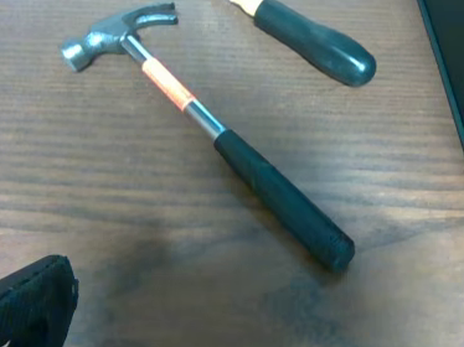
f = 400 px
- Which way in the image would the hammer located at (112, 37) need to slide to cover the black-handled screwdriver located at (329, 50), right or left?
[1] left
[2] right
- [2] right
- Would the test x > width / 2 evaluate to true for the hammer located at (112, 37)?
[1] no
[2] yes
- [1] no
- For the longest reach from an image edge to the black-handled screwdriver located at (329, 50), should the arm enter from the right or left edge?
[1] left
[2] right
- [1] left
